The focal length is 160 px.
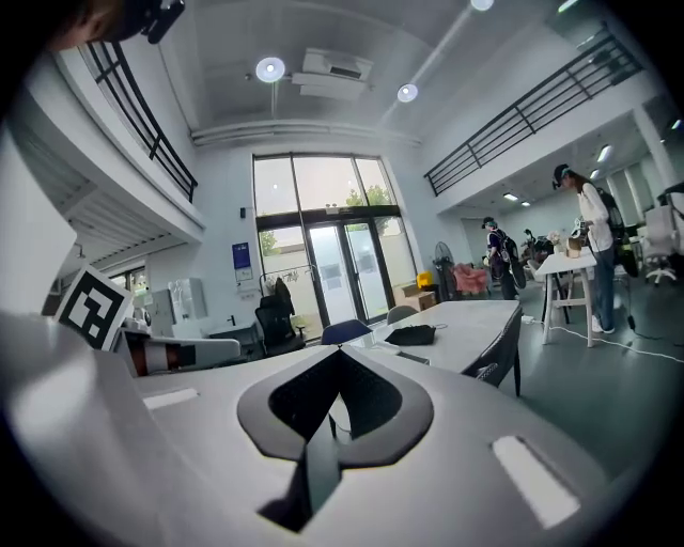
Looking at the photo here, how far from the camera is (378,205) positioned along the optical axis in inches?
141.48

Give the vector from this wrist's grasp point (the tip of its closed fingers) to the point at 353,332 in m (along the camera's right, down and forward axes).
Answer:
(0.088, 0.397, 0.978)

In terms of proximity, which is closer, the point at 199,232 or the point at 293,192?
the point at 199,232

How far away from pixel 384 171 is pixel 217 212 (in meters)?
3.970

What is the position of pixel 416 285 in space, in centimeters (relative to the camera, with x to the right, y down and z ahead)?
(155.4, 36.5, 319.9)

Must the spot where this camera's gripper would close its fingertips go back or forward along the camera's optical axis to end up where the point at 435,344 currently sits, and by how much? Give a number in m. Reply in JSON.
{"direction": "forward", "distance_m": 0.514}

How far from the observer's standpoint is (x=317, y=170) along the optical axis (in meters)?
3.396

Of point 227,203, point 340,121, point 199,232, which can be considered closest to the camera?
point 199,232

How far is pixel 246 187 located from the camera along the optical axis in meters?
2.688

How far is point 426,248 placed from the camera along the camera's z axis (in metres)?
3.485

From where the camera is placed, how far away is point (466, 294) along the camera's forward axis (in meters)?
3.020

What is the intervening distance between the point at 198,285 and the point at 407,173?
5155 millimetres

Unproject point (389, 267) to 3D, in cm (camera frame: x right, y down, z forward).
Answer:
(104.6, -1.5, 346.5)

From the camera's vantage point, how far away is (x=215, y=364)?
122mm

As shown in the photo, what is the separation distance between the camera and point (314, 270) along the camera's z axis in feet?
10.004

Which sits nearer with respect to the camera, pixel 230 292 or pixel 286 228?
pixel 230 292

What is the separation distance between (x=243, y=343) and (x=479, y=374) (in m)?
2.775

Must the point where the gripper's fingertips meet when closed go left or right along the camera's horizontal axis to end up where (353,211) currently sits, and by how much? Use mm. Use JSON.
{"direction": "right", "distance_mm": 258}

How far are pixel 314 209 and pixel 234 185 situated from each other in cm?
168.5

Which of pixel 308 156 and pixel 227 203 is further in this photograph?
pixel 308 156

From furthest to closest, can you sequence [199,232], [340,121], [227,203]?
[340,121], [227,203], [199,232]

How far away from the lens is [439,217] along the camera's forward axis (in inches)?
147.78

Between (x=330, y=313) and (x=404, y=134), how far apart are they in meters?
4.867

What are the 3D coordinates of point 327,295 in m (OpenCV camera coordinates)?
(-0.272, 0.524, 3.100)

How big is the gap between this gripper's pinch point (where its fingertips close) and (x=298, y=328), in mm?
2256

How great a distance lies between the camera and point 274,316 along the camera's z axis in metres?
2.203

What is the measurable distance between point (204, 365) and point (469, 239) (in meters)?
5.483
